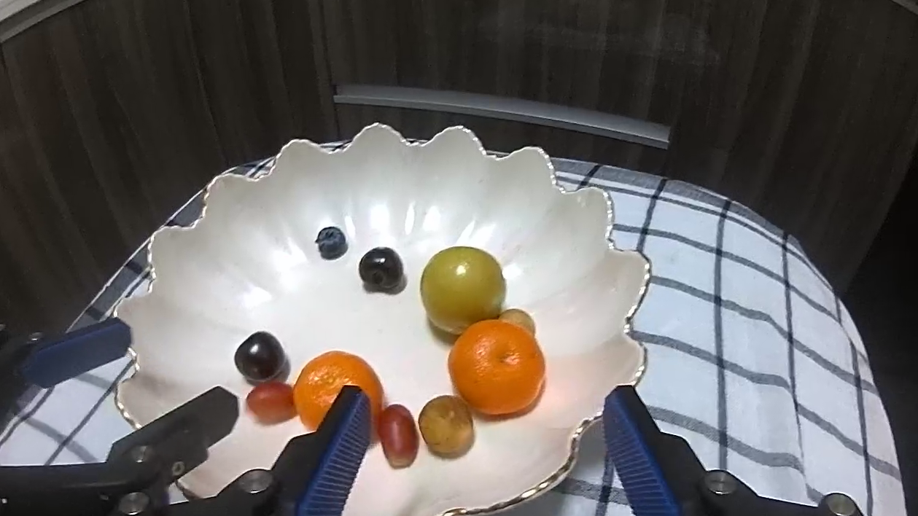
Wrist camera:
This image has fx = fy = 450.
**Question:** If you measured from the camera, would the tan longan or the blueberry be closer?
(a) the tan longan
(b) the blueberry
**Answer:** (a) the tan longan

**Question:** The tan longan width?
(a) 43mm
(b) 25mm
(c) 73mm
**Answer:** (b) 25mm

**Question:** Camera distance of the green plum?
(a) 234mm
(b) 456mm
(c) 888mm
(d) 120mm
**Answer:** (a) 234mm

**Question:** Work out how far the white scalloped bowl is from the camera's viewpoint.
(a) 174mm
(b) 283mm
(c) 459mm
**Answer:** (b) 283mm

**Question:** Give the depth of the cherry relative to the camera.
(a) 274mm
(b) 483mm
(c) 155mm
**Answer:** (a) 274mm

